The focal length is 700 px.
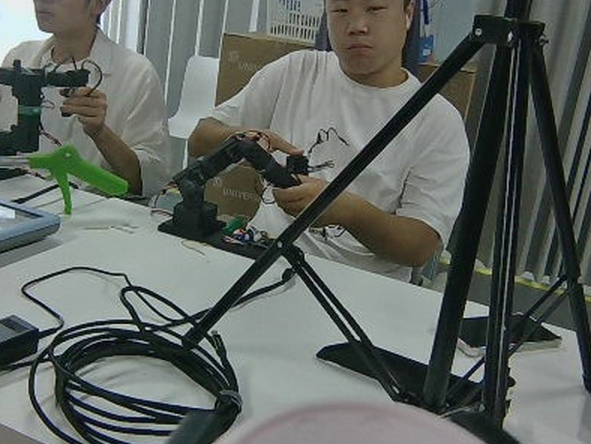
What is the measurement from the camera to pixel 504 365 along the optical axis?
0.49 metres

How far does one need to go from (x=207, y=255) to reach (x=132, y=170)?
548mm

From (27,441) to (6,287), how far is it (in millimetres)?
434

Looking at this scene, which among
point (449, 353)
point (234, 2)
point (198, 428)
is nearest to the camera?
point (198, 428)

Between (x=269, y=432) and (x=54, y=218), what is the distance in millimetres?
998

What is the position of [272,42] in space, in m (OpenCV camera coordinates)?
(-0.085, -0.654, 2.518)

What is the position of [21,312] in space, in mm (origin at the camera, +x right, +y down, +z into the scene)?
(-330, 109, 841)

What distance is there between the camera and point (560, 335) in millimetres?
983

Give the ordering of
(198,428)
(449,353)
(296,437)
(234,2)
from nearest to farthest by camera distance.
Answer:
(296,437)
(198,428)
(449,353)
(234,2)

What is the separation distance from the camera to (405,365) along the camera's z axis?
791 mm

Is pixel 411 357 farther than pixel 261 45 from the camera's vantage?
No

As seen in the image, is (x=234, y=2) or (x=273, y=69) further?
(x=234, y=2)

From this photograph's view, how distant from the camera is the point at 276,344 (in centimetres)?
86.4

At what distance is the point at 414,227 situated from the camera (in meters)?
1.47

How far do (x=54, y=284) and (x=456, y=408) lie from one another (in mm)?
537

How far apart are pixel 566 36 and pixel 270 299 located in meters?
2.50

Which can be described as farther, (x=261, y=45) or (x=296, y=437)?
(x=261, y=45)

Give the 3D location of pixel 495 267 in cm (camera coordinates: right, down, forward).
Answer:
(14.5, 3.3, 51.2)

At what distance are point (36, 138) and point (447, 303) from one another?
934mm

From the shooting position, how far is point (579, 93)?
9.881 ft

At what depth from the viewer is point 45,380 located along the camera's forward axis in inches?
28.24

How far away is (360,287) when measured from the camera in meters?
1.07

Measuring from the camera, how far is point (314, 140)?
1502mm
